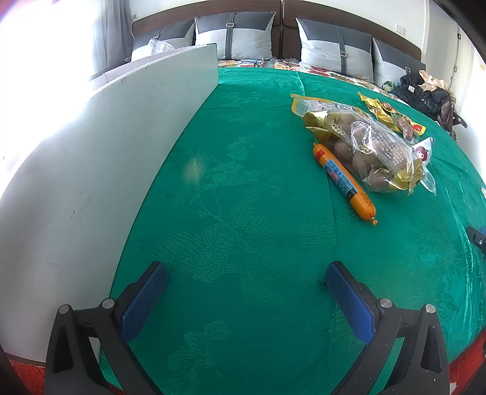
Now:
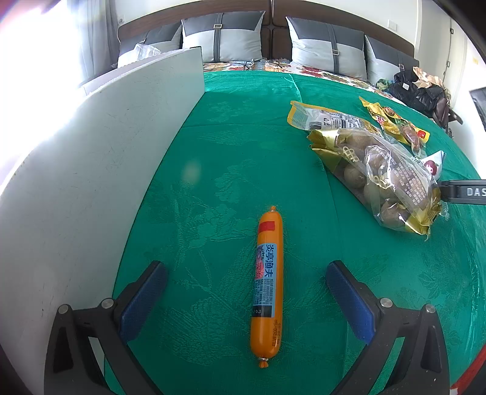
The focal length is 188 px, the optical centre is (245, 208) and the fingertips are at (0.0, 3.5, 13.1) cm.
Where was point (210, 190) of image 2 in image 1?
[222, 152]
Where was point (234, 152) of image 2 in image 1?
[244, 128]
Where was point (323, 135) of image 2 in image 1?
[315, 115]
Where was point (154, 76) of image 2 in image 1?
[168, 69]
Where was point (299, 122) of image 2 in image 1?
[301, 111]
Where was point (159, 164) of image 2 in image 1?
[179, 135]
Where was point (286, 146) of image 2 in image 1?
[287, 125]
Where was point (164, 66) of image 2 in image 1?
[179, 61]
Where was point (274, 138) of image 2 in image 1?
[277, 119]
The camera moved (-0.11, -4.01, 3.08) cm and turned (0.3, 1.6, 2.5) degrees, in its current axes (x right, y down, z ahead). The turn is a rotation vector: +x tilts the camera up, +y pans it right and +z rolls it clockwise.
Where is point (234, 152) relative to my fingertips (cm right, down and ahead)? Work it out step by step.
Match in image 1: (244, 128)
Lens distortion: too large to triangulate
Depth by eye ≈ 18.3 cm
Right of the camera ≈ -1.0 cm
Down from the camera ≈ -5.6 cm
Offset = (right, down, depth) - fingertips = (-1.0, -5.6, 18.3) - (0.0, 3.5, 13.1) = (-1.0, -9.1, 5.2) cm
Would closing now pinch that exact spot? no
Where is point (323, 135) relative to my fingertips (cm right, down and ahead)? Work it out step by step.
Match in image 1: (315, 115)
Lens distortion: too large to triangulate
Depth by eye ≈ 14.0 cm
Right of the camera ≈ 6.6 cm
Down from the camera ≈ -6.2 cm
Offset = (right, down, depth) - fingertips = (6.6, -6.2, 14.0) - (0.0, 3.5, 13.1) = (6.6, -9.7, 0.9) cm
Would closing now pinch that exact spot? no
